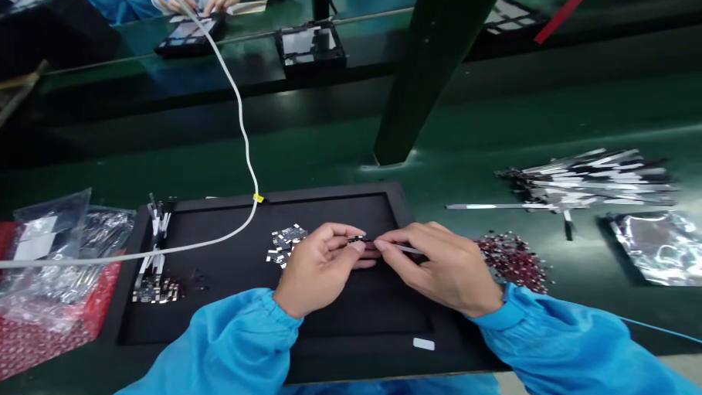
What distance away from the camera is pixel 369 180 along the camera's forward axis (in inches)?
16.33

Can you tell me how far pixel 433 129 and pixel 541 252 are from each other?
0.30m

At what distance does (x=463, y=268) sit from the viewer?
0.776ft

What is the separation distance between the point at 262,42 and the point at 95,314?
1341mm

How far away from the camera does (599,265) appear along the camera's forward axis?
384 millimetres

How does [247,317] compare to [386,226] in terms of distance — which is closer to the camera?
[247,317]

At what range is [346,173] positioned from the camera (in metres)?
0.42

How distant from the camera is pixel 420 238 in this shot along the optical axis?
251 millimetres

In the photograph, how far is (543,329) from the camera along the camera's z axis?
0.25 metres

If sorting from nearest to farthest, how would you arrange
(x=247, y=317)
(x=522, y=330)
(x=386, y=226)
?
1. (x=247, y=317)
2. (x=522, y=330)
3. (x=386, y=226)

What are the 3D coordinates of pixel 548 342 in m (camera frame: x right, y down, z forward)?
(0.163, 0.165, 0.250)

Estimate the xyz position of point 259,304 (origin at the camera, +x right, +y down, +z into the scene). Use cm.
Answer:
(-8.9, 14.0, 22.4)

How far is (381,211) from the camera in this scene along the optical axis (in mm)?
378

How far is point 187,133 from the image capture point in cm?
86.7

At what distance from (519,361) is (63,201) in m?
0.71

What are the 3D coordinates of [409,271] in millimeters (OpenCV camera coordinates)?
(54, 96, 258)

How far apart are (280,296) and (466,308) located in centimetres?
17.4

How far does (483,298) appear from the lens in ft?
0.82

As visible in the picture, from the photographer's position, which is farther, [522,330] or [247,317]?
[522,330]

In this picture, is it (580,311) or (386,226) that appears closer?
(580,311)

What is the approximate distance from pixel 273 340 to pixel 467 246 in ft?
0.70

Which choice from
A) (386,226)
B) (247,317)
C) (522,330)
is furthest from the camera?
(386,226)

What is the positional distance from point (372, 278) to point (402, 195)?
16.4 centimetres
